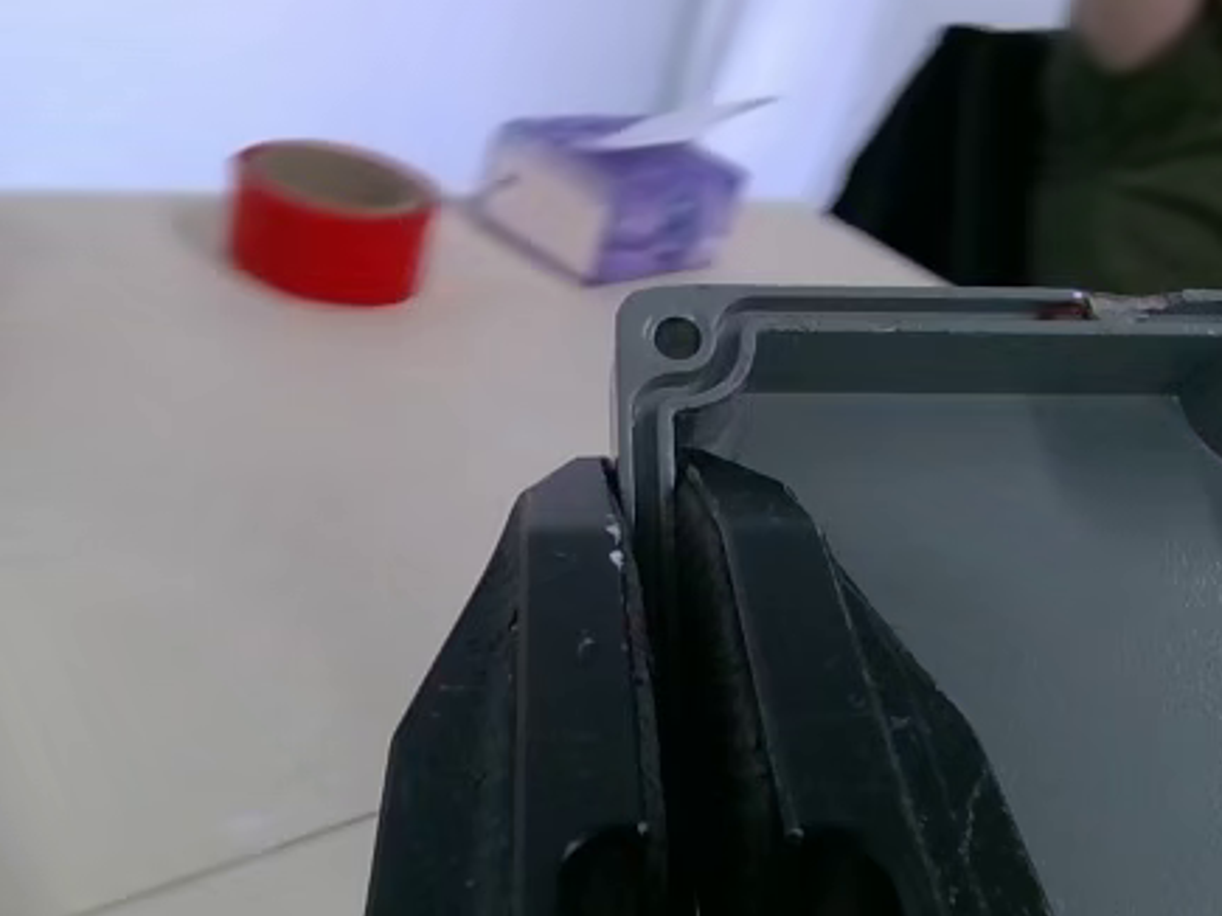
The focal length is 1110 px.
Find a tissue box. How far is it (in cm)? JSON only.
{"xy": [616, 200], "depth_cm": 59.2}
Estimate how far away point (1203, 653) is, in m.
0.104
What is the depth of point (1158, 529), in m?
0.108
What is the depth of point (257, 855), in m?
0.255
